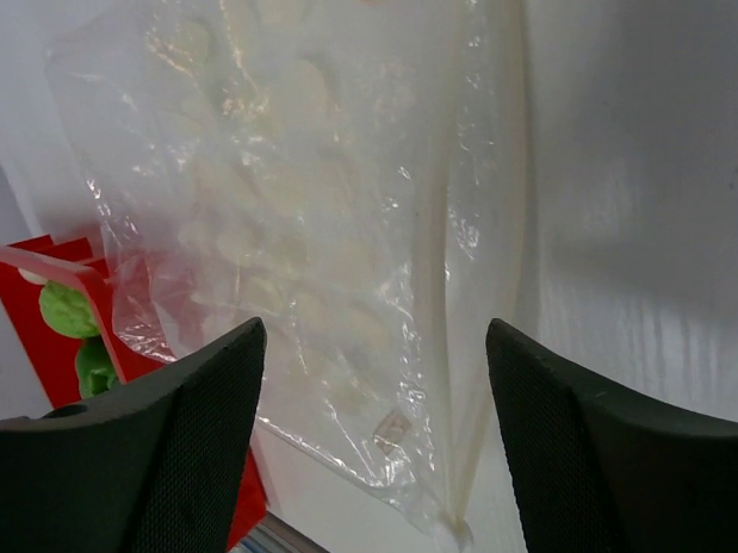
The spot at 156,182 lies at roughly 15 inches from the camera.
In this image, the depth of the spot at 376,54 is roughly 8 inches.
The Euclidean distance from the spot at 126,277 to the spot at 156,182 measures 3 inches.
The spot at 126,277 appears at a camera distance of 13 inches.
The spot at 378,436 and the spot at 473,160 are 7 inches apart.
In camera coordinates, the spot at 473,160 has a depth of 8 inches.
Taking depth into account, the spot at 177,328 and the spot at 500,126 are 11 inches apart.
